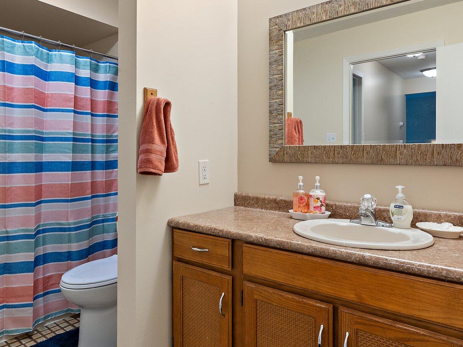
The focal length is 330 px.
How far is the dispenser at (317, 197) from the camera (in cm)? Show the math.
Edge pixels: (317, 176), (317, 213)
Real span ~ 18.0 cm
Span in pixels = 213 - 176 = 37 px
Distance = focal length * real span / span in pixels = 330 * 18.0 / 37 = 160.5 cm
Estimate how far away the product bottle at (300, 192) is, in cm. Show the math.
Edge pixels: (300, 176), (300, 213)
Real span ~ 18.6 cm
Span in pixels = 213 - 176 = 37 px
Distance = focal length * real span / span in pixels = 330 * 18.6 / 37 = 165.9 cm
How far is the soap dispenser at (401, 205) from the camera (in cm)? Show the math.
Edge pixels: (401, 185), (401, 228)
Real span ~ 17.4 cm
Span in pixels = 228 - 185 = 43 px
Distance = focal length * real span / span in pixels = 330 * 17.4 / 43 = 133.5 cm
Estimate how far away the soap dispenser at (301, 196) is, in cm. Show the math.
Edge pixels: (300, 176), (300, 213)
Real span ~ 18.5 cm
Span in pixels = 213 - 176 = 37 px
Distance = focal length * real span / span in pixels = 330 * 18.5 / 37 = 165.0 cm
